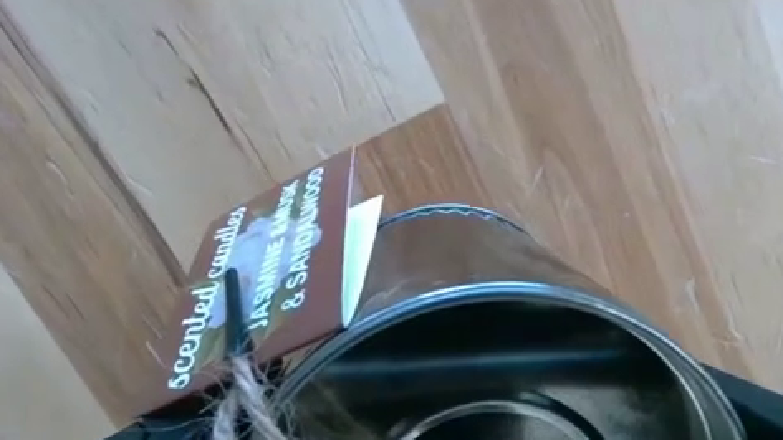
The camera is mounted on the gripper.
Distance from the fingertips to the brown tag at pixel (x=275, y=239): 4.8 cm.
